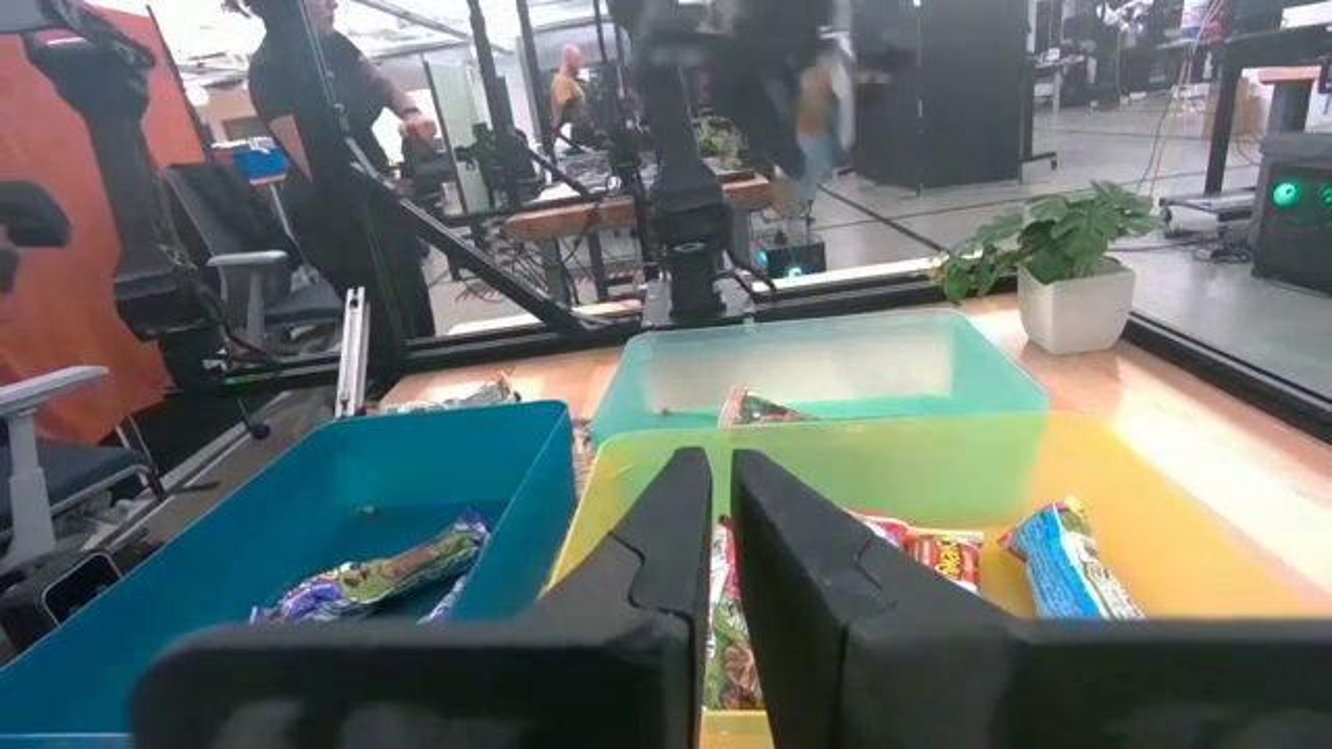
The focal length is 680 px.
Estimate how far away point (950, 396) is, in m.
0.513
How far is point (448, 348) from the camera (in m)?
0.789
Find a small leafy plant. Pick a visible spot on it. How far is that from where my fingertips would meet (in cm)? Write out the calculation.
Where the fingertips would meet: pixel (732, 491), depth ≈ 10.9 cm
Small leafy plant: pixel (1052, 236), depth ≈ 52.1 cm
Ahead = object depth − fingertip depth = 52.1 − 10.9 = 41.2 cm
Right of the fingertips ≈ 28.9 cm
Down from the fingertips ≈ -12.7 cm
Straight-line distance = √(ahead² + right² + down²) = √(41.2² + 28.9² + (-12.7)²) = 51.9 cm
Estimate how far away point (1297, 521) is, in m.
0.340
